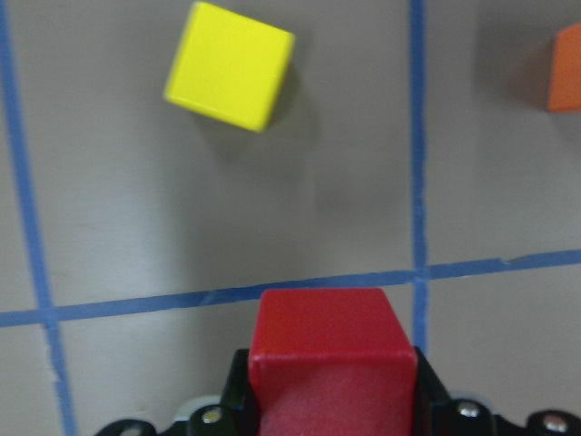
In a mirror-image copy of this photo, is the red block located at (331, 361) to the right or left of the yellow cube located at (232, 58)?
left
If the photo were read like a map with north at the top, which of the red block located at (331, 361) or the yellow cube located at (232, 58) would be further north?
the yellow cube
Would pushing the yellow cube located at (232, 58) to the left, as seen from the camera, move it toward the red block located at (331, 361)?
no
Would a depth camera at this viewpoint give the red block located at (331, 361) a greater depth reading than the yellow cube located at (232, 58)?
no
